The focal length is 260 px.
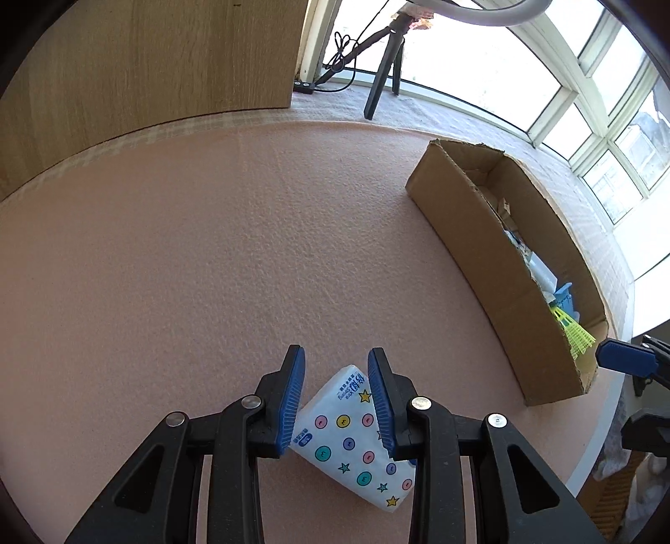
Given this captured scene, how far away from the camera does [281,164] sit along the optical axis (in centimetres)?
22.0

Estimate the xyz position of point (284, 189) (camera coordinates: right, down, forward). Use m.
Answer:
(-0.044, -0.081, 0.205)

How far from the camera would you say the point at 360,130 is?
11.27 inches

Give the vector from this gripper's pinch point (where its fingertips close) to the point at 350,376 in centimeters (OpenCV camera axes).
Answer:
(0.7, 1.1, -0.6)

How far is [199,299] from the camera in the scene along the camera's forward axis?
14.7 cm

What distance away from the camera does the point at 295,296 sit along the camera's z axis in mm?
165

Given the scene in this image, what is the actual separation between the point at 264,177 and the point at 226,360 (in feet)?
0.511

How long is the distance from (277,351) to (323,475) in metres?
0.080

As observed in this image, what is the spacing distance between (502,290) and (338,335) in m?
0.135

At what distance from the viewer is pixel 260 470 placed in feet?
0.365

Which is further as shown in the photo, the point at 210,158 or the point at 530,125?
the point at 530,125

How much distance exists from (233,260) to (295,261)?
43 mm

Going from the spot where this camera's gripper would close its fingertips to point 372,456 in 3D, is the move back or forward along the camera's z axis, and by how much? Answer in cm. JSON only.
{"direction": "back", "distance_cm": 2.4}

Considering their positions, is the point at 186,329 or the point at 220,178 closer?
the point at 186,329

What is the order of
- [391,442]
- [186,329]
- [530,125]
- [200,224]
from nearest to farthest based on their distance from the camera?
[391,442] < [186,329] < [200,224] < [530,125]

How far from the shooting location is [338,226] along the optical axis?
0.658 feet

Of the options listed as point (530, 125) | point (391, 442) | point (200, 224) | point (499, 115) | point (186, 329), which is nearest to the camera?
point (391, 442)

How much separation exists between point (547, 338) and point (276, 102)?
1.272 feet

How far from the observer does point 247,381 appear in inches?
5.25

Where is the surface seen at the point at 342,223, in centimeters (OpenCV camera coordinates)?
(0.5, -5.0, 20.3)

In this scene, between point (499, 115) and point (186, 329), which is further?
point (499, 115)

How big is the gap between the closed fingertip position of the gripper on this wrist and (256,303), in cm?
6.1

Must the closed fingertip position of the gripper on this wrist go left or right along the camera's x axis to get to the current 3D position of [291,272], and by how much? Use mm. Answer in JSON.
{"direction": "left", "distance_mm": 30}

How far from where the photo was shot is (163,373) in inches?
4.74

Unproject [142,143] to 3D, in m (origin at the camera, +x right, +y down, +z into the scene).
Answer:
(-0.223, -0.163, 0.199)

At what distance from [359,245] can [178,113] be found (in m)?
0.281

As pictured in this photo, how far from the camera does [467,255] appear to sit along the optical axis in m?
0.201
